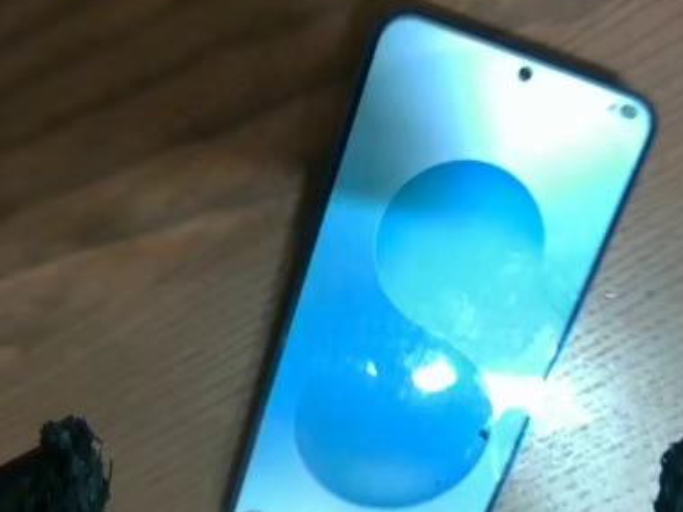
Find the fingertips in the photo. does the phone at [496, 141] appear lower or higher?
higher
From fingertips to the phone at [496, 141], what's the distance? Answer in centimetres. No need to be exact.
9 centimetres
